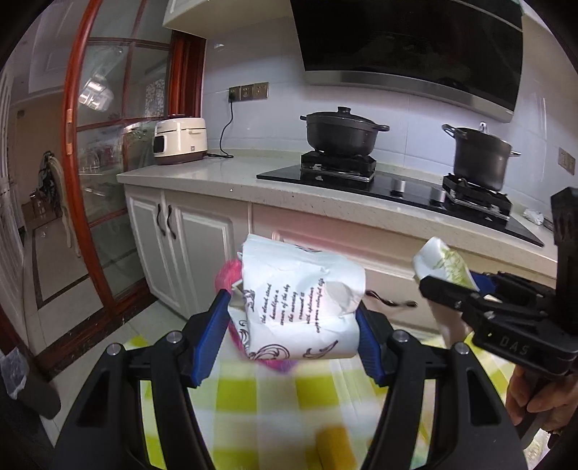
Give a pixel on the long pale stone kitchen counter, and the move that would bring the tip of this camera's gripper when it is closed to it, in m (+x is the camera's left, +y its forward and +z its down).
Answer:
(217,177), offset (0.191, 0.438, -0.198)

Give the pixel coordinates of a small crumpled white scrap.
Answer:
[533, 216]

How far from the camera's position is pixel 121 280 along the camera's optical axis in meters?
1.065

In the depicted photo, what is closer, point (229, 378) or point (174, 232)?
point (229, 378)

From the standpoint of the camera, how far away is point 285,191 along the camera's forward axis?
45.2 cm

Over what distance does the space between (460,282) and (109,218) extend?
1375mm

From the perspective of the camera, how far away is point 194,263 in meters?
0.751

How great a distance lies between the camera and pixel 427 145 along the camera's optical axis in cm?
74.5

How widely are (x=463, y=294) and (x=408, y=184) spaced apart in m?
0.541

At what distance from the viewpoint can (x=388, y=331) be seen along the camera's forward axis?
8.0 cm

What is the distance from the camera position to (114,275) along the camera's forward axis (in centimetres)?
100.8

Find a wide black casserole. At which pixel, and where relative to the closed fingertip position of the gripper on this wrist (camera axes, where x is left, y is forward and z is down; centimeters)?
(343, 134), offset (-15.5, 43.0, -32.3)

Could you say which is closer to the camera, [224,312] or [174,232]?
[224,312]

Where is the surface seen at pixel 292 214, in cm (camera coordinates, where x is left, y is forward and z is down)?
(-1.0, 49.0, -5.1)

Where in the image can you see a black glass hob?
[397, 188]

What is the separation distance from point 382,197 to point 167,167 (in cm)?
85.2

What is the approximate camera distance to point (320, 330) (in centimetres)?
8.7

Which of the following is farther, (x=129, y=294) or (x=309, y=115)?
(x=129, y=294)

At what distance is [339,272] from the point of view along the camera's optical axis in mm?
97

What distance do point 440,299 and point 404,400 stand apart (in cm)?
11.7

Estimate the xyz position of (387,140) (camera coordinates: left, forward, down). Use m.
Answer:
(-0.424, 0.816, -0.417)

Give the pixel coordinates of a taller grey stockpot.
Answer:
[481, 159]
